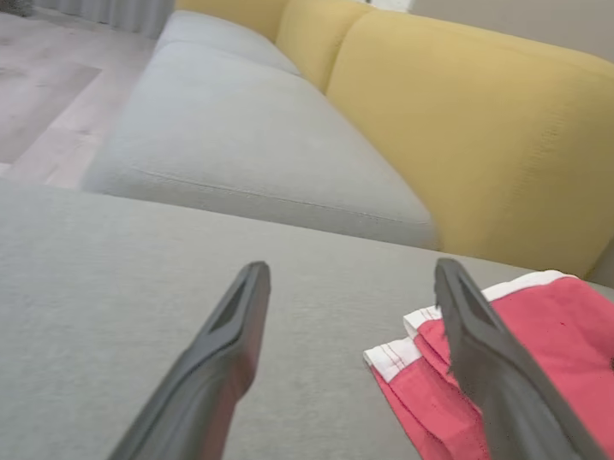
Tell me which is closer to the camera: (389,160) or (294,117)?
(294,117)

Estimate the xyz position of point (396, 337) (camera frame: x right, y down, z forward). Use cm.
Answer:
(7.1, 8.4, 32.2)

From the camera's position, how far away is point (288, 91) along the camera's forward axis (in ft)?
3.836

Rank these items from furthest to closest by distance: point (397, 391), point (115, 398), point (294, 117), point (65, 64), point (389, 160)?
point (65, 64) → point (389, 160) → point (294, 117) → point (397, 391) → point (115, 398)

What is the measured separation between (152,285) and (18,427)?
0.400 ft

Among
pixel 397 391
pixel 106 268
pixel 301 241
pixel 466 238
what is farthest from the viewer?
pixel 466 238

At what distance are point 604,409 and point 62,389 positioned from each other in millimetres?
302

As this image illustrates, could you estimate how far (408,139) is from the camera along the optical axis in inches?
37.91

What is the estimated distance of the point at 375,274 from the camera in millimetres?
405

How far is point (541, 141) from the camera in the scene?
0.625m

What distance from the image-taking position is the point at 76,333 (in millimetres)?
251

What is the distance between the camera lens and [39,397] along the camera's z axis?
21.3cm

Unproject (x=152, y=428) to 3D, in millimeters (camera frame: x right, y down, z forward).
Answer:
(-22, 29, 62)

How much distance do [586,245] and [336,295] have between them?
62.5 cm

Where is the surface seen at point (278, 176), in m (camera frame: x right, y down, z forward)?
(-0.041, -0.081, 0.642)

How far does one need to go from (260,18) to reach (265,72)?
1.542 m

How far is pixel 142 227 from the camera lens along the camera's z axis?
37.5cm

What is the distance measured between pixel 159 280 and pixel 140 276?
0.014 m

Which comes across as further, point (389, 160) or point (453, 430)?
point (389, 160)

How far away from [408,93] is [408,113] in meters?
0.056

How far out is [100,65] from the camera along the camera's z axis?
7.236 ft

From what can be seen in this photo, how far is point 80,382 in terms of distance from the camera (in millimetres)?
224

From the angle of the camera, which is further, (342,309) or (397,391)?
(342,309)
